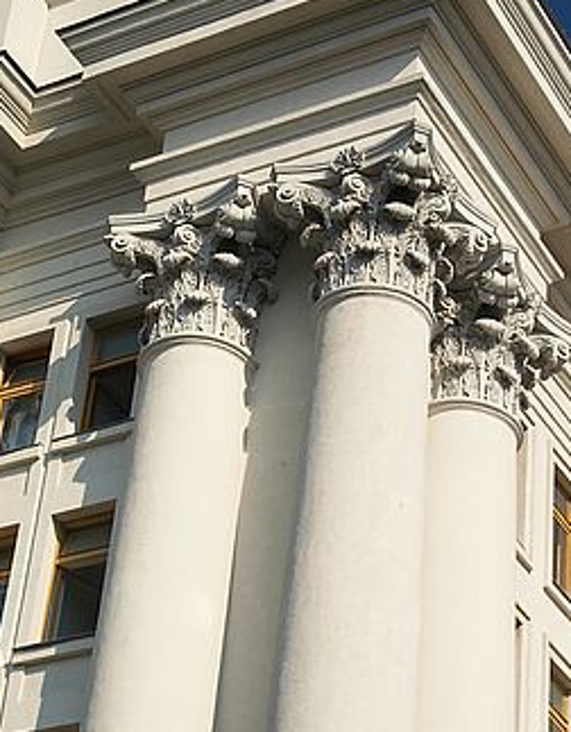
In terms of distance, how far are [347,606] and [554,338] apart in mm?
6659

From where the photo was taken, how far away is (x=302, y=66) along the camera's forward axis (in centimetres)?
2893

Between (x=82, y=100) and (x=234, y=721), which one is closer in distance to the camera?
(x=234, y=721)

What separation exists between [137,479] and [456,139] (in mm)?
6035

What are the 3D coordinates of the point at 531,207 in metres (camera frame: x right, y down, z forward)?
(3.27, -2.11, 30.04)

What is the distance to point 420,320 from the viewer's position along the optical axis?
26438 millimetres

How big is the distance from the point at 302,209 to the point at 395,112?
5.65 ft

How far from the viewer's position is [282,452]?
1044 inches

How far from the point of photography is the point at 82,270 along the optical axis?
31.3m

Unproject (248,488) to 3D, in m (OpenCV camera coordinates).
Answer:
(-0.44, 1.43, 26.44)

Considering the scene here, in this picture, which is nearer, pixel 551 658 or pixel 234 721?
pixel 234 721

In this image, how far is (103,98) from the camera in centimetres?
3086

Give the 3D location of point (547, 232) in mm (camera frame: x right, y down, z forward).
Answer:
(3559, -1818, 30687)

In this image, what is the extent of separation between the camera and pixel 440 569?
25961 millimetres

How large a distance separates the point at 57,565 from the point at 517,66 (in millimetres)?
8603

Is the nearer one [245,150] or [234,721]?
[234,721]

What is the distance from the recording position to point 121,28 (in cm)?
2974

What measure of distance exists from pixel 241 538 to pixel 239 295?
333 cm

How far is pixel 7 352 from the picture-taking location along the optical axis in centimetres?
3153

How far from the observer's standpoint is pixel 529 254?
2983cm

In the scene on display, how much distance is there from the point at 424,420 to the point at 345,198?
117 inches
